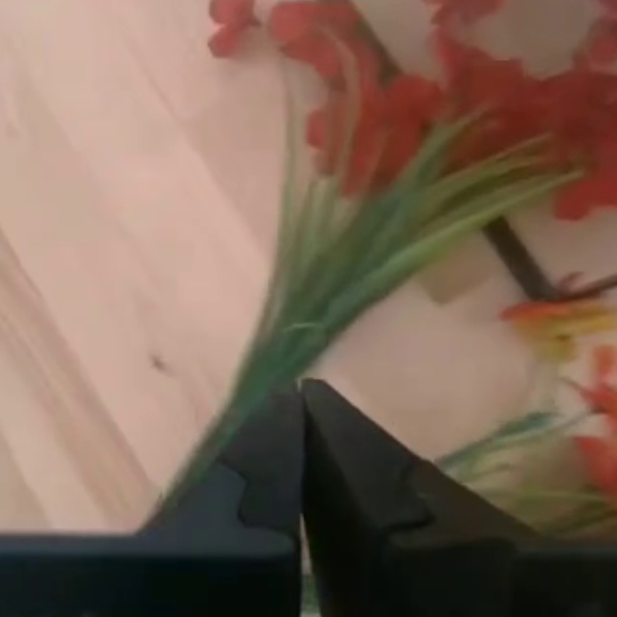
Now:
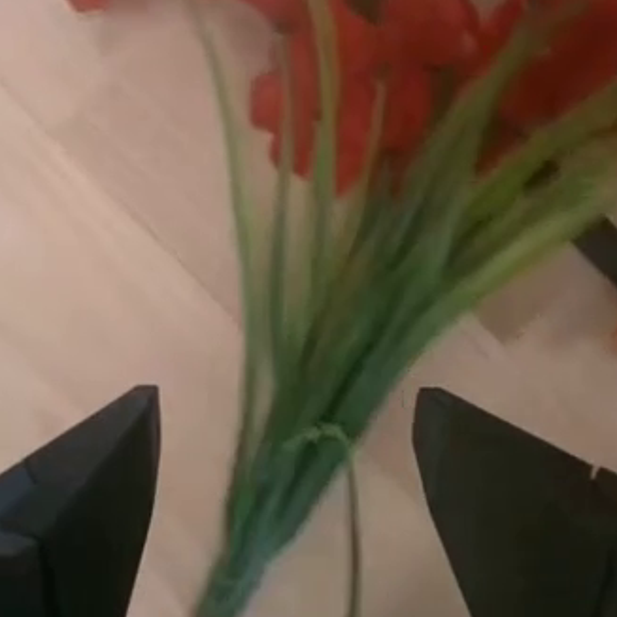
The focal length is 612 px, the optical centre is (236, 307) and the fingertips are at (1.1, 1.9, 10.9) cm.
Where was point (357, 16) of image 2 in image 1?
[379, 88]
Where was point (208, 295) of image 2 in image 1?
[255, 240]
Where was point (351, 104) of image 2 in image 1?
[364, 140]
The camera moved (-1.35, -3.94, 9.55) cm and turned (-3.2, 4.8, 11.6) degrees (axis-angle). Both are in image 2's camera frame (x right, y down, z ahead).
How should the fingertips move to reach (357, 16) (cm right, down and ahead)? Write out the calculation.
In image 1: (379, 88)
Lens distortion: small
With the camera's turn undone = (379, 88) rotated by (3.2, -4.8, -11.6) degrees = (278, 32)
Parallax in x = 278 - 357 = -79 px
Pixels from centre = 278 - 236 = 42 px
Depth = (focal length * move right - pixels from centre * move ahead) / parallax = (612 * (-1.35) - 42 * 9.55) / (-79) = (-826.2 - 401.1) / (-79) = -1227.3 / (-79) = 15.5 cm
Right of the camera = (x - centre x) * depth / focal length = (357 - 236) * 15.5 / 612 = 3.1 cm
Down from the camera = (y - centre y) * depth / focal length = (16 - 307) * 15.5 / 612 = -7.4 cm
From the fingertips = (right, down, depth) - fingertips = (3.1, -7.4, 15.5) - (1.1, 1.9, 10.9) = (2.0, -9.3, 4.6) cm
If I closed now, would that point be between the fingertips? no
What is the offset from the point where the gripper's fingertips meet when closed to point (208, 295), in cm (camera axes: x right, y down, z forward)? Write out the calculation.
In image 1: (255, 240)
Lens distortion: small
With the camera's turn undone = (255, 240) rotated by (3.2, -4.8, -11.6) degrees = (186, 208)
Parallax in y = 208 - 295 = -87 px
Pixels from centre = 208 - 307 = -99 px
Depth = (focal length * move down - pixels from centre * move ahead) / parallax = (612 * (-3.94) - (-99) * 9.55) / (-87) = (-2411.28 - (-945.45)) / (-87) = -1465.83 / (-87) = 16.8 cm
Right of the camera = (x - centre x) * depth / focal length = (208 - 236) * 16.8 / 612 = -0.8 cm
Down from the camera = (y - centre y) * depth / focal length = (295 - 307) * 16.8 / 612 = -0.3 cm
From the fingertips = (right, down, depth) - fingertips = (-0.8, -0.3, 16.8) - (1.1, 1.9, 10.9) = (-1.9, -2.2, 5.9) cm
If I closed now, would that point be between the fingertips? no
